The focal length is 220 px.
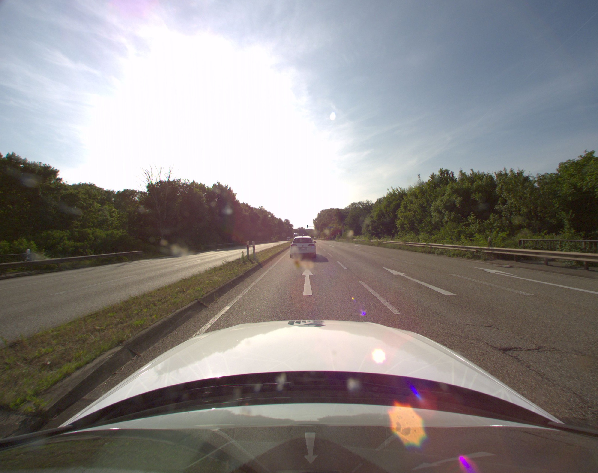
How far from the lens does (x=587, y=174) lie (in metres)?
11.0

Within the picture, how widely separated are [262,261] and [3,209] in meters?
23.5

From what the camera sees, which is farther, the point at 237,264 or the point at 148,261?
the point at 148,261

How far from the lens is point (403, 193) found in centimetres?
3263

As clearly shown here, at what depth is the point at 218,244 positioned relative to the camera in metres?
45.8

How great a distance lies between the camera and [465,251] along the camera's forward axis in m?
13.7

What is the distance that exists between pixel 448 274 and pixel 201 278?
8.78 meters

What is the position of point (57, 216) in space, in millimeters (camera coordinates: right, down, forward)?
(-22716, -1750, 20678)

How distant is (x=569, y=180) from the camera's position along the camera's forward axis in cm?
1229

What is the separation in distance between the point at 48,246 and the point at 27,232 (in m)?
2.21

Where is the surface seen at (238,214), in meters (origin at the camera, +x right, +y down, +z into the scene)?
(-14.62, -4.57, 50.57)

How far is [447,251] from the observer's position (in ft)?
50.5

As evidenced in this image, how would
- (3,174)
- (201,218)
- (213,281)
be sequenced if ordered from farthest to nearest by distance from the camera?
(201,218), (3,174), (213,281)

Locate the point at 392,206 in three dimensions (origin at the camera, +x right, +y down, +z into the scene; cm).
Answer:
(1274, -411, 3200)

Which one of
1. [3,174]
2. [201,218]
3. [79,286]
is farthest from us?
[201,218]

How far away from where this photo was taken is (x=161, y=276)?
9.06 m

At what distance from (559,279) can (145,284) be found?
13.5 m

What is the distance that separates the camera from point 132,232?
118 feet

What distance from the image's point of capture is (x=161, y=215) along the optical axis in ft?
124

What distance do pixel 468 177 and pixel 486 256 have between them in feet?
40.8

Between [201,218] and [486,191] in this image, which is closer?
[486,191]

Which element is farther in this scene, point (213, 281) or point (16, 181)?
point (16, 181)

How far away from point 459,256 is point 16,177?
34927 millimetres
